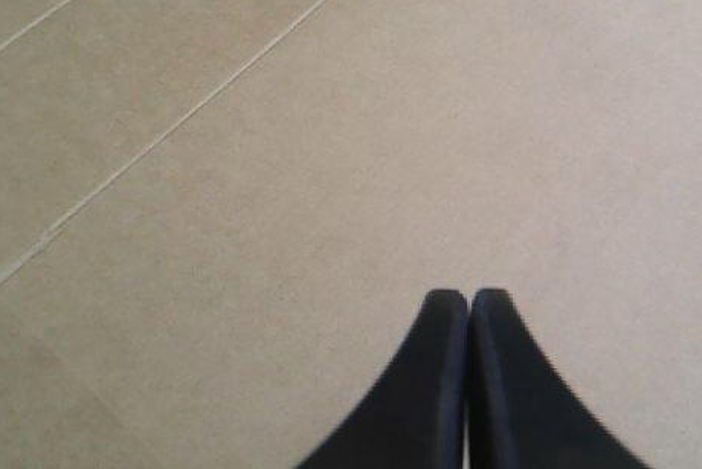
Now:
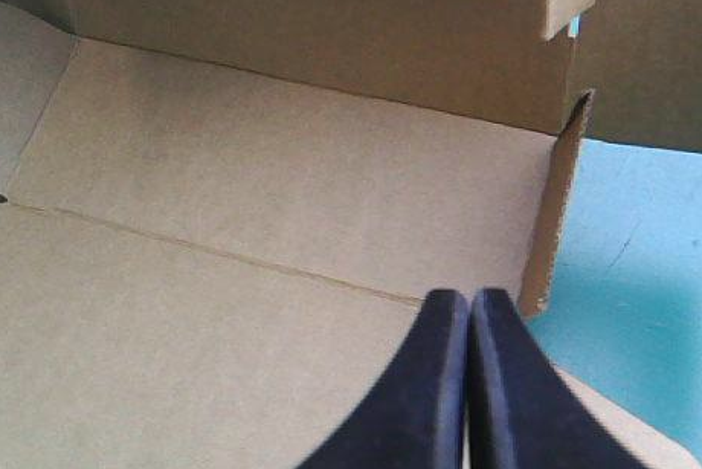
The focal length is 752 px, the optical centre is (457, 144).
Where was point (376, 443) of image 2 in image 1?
on the gripper
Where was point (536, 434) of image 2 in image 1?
on the gripper
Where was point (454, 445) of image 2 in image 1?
on the gripper
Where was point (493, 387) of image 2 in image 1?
on the gripper
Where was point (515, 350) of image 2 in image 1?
on the gripper
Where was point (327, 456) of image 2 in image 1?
on the gripper
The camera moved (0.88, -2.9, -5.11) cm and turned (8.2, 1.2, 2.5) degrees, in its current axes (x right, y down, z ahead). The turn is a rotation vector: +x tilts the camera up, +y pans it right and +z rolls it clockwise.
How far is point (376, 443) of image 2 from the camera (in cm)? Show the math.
In image 1: it moves with the camera, so can't triangulate
Depth by eye ≈ 7.6 cm
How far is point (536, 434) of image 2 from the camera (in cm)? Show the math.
In image 1: it moves with the camera, so can't triangulate
Depth by eye ≈ 7.8 cm
